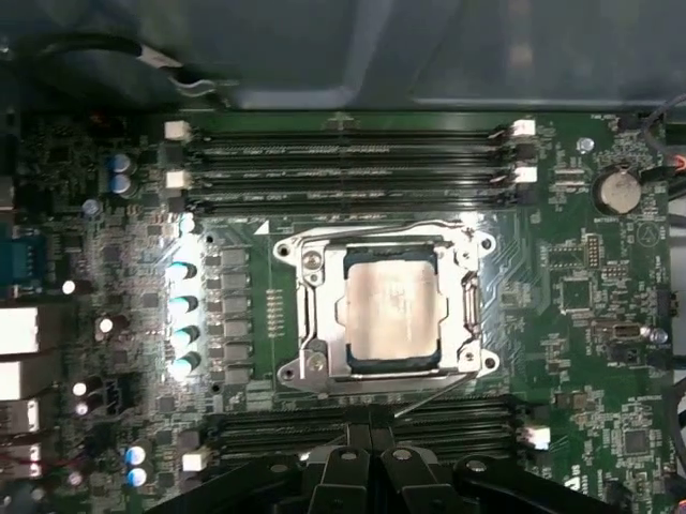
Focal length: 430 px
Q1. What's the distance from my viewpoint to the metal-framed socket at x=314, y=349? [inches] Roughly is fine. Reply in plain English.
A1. Roughly 8 inches.

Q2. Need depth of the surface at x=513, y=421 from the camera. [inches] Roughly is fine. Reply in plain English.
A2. About 8 inches from the camera.

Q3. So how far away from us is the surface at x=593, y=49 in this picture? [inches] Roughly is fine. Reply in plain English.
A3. Roughly 6 inches from the viewpoint.

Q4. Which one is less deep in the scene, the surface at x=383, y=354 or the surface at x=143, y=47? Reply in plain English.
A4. The surface at x=143, y=47 is nearer.

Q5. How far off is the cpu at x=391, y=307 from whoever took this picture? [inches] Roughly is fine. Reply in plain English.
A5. That's 7 inches.

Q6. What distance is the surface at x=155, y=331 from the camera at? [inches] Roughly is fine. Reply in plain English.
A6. Somewhere near 7 inches.

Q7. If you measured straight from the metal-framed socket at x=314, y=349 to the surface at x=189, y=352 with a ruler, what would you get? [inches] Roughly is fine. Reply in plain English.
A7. Best guess: 2 inches.

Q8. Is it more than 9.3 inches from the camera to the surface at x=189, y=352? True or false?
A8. False

